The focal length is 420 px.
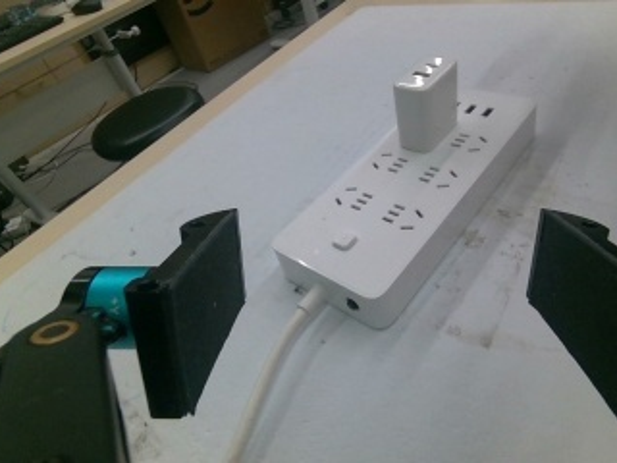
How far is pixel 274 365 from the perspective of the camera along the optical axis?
0.738 ft

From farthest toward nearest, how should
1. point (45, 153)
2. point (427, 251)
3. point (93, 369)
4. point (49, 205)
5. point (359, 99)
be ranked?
point (45, 153) > point (49, 205) > point (359, 99) > point (427, 251) > point (93, 369)

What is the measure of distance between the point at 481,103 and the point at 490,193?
83 millimetres

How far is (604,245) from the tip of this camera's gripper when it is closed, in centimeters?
5.0

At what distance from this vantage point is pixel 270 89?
509mm

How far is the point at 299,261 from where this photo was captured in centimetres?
24.5

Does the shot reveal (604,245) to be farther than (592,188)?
No

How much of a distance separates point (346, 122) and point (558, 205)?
0.704 feet

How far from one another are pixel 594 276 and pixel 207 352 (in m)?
0.080

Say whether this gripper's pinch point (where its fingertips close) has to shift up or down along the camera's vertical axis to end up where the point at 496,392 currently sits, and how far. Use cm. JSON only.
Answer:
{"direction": "down", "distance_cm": 7.0}

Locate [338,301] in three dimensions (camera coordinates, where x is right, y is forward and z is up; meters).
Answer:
(0.018, 0.240, -0.040)

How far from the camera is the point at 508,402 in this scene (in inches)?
7.24

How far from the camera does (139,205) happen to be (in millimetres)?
395

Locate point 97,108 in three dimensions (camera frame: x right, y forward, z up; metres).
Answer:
(-0.905, 1.884, 0.530)

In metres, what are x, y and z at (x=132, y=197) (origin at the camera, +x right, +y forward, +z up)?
(-0.165, 0.409, 0.032)

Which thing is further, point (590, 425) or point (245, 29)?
point (245, 29)

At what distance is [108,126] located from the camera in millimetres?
1200

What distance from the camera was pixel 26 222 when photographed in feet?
5.932

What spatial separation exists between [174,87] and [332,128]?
102.2 centimetres

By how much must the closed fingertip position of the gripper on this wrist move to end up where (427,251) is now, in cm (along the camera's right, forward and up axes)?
(4.7, 12.3, -0.5)

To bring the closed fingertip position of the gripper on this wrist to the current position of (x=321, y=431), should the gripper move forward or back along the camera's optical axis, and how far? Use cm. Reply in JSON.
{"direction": "forward", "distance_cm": 9.0}

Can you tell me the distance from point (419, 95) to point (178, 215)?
222 millimetres

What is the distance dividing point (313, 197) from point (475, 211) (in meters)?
0.127

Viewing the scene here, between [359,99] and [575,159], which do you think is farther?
[359,99]

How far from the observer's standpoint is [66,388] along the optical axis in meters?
0.055

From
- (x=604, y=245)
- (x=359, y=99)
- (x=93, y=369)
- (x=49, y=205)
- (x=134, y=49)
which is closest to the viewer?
(x=93, y=369)

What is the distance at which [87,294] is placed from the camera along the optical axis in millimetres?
83
